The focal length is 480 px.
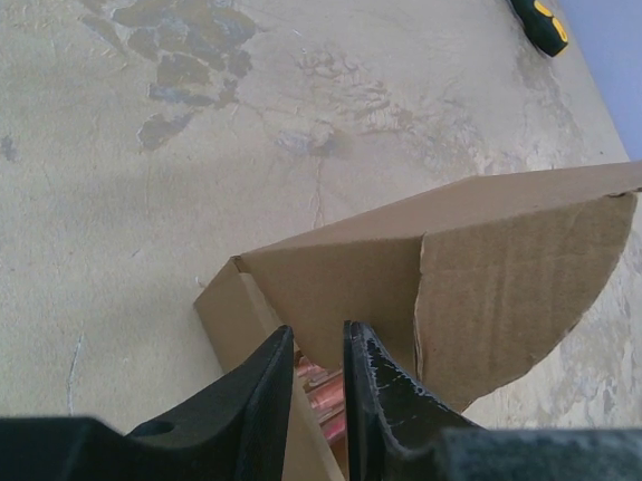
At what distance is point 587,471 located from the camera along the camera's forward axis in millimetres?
31

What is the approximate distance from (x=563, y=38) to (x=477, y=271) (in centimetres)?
47.6

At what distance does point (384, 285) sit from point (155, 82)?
0.170 metres

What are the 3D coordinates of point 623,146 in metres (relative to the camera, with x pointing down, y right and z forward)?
(-0.117, 0.377, 0.577)

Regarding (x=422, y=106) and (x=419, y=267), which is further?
(x=422, y=106)

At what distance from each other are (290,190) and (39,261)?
128 millimetres

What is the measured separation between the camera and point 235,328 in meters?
0.203

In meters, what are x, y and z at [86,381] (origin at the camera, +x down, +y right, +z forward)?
(0.055, -0.091, 0.190)

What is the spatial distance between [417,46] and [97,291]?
12.10 inches

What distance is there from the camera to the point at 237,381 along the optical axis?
10.1 cm

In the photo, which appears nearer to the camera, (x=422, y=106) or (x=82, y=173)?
(x=82, y=173)

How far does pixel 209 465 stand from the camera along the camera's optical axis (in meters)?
0.061

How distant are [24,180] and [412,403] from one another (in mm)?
186

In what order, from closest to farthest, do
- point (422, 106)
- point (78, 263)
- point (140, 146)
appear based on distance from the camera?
point (78, 263) < point (140, 146) < point (422, 106)

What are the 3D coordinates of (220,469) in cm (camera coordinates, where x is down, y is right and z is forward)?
(3.1, -1.4, 6.6)

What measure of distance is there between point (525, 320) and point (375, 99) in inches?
9.44

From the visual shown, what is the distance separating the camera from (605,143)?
54.6 cm

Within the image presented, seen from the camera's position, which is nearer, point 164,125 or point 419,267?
point 419,267

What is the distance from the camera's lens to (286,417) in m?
0.126

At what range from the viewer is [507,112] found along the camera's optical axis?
43.8 cm

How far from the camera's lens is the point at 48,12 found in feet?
0.748

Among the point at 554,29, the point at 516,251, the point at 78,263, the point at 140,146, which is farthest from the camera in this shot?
the point at 554,29

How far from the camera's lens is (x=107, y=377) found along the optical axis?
0.195m
